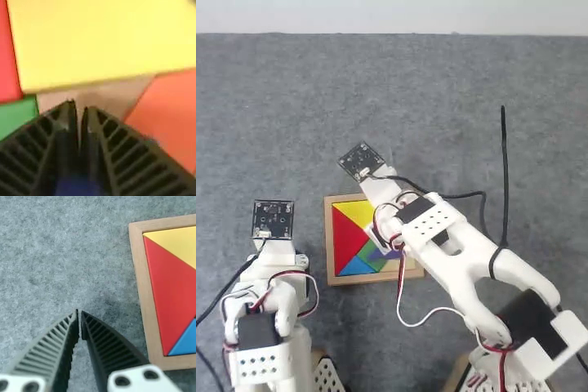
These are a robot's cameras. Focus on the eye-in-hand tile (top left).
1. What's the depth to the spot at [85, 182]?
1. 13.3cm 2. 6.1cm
1.
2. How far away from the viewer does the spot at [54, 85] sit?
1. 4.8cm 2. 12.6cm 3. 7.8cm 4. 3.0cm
2.
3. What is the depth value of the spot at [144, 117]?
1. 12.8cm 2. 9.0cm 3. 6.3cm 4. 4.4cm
1.
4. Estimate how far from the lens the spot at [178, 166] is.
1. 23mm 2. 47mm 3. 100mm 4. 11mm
3.
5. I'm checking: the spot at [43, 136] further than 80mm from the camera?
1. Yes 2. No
1.
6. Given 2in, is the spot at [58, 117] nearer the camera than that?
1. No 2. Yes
1.
